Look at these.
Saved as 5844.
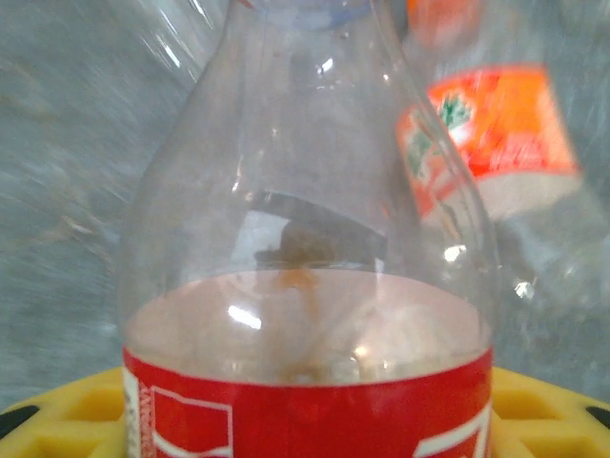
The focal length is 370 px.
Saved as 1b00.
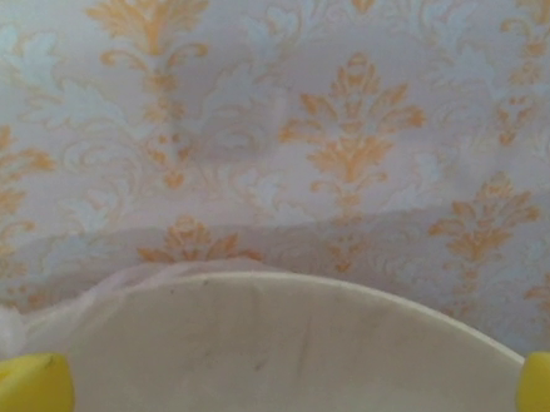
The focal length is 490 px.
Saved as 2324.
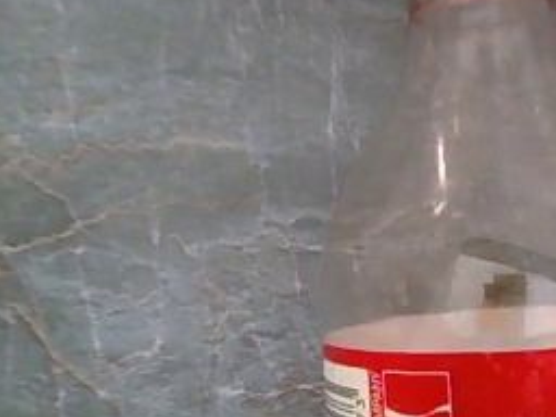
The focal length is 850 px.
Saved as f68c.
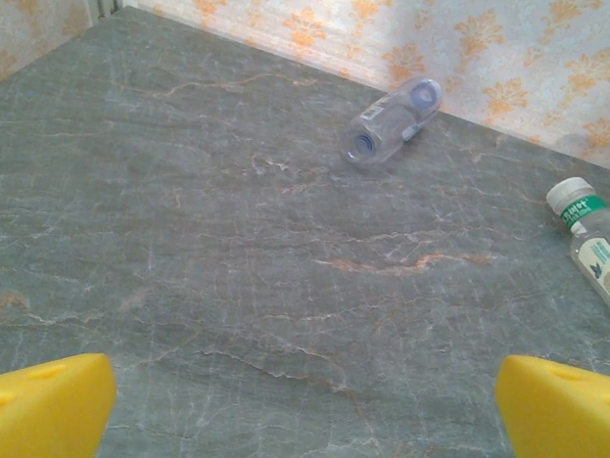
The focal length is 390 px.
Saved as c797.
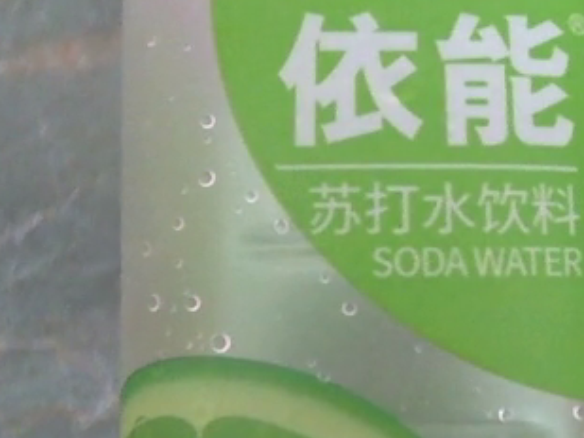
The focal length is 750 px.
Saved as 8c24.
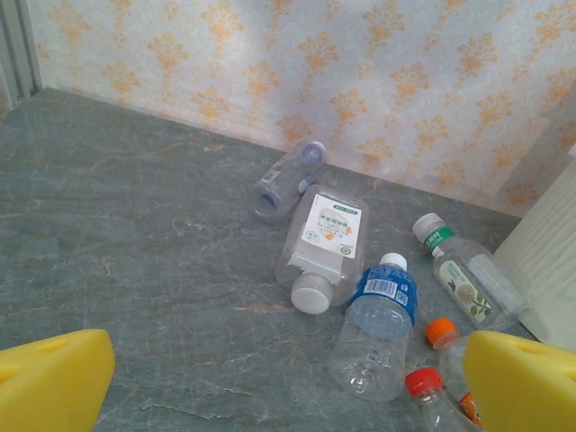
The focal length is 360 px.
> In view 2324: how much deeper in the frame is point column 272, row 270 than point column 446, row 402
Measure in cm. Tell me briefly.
6 centimetres more distance.
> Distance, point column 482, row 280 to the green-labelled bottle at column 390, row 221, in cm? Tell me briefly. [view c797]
About 1 centimetre.
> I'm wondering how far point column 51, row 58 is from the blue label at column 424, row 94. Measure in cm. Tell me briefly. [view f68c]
Around 42 centimetres.
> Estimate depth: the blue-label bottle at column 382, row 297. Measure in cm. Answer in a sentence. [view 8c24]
It's 33 centimetres away.
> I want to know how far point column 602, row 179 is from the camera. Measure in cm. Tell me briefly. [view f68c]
Estimated at 51 centimetres.
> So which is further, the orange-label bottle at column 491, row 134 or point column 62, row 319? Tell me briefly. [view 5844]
Farther: point column 62, row 319
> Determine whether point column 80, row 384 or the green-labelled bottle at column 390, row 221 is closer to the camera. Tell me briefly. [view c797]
The green-labelled bottle at column 390, row 221, it seems.
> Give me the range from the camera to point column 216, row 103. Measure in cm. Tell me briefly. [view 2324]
Looks like 18 centimetres.
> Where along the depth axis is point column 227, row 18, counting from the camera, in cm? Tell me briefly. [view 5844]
19 centimetres.
